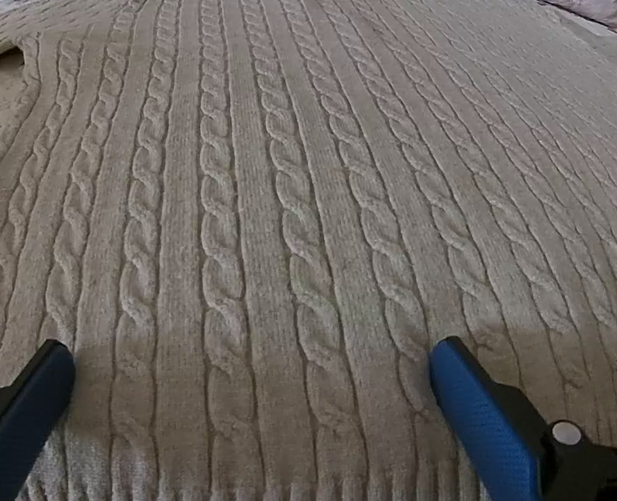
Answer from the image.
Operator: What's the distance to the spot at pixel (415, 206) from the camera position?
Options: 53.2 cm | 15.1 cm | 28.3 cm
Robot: 15.1 cm
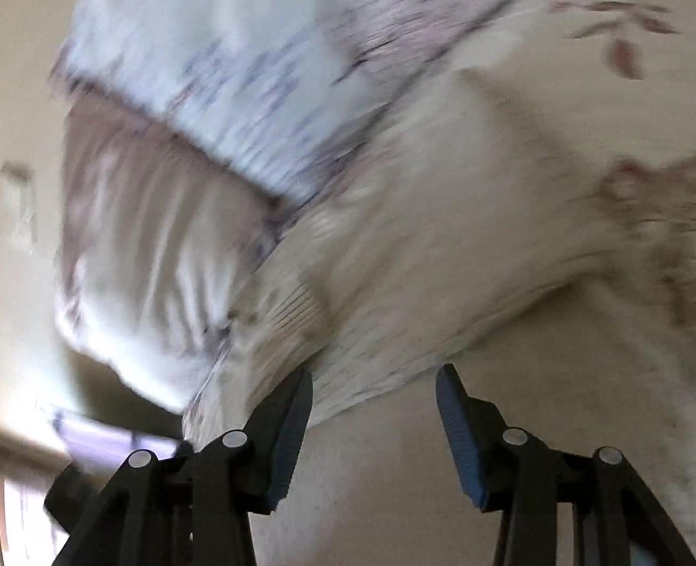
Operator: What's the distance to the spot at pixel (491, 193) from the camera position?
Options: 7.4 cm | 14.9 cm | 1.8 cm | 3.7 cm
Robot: 14.9 cm
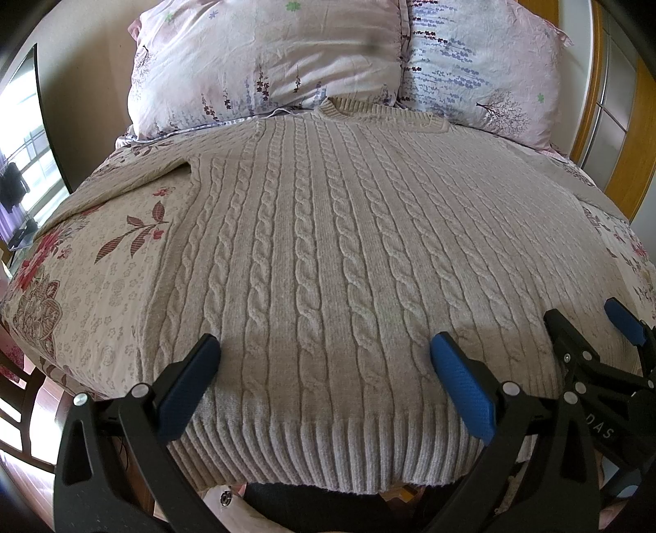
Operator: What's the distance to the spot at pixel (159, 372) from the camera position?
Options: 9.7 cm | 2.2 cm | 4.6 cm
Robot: 9.7 cm
